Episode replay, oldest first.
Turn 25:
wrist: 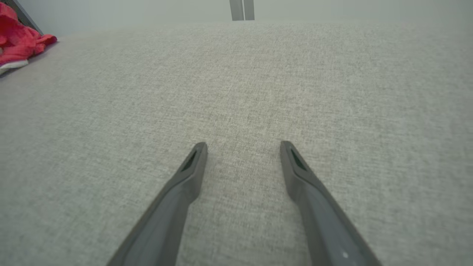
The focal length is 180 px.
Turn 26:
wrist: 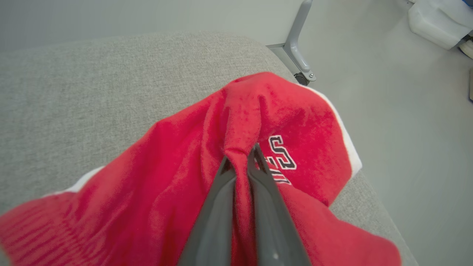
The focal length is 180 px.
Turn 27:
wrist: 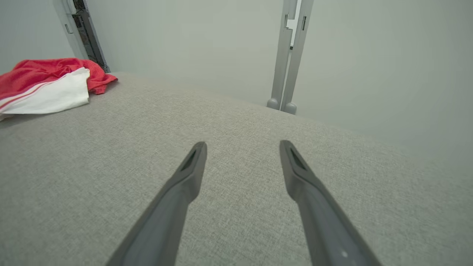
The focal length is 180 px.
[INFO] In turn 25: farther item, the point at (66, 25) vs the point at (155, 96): The point at (66, 25).
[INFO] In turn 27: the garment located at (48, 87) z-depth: 33 centimeters.
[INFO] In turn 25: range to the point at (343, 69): 15 centimeters.
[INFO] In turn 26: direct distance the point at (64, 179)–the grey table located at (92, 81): 9 centimeters.
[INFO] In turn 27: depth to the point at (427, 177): 20 centimeters.
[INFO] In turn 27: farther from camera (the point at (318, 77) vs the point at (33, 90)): The point at (318, 77).
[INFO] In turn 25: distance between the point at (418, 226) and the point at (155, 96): 18 centimeters.
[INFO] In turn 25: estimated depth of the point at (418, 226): 7 centimeters.
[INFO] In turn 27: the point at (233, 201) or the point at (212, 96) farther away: The point at (212, 96).
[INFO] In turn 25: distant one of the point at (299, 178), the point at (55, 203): The point at (55, 203).
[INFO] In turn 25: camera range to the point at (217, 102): 14 centimeters.
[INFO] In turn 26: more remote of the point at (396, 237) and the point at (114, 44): The point at (114, 44).
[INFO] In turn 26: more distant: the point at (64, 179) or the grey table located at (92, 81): The grey table located at (92, 81).
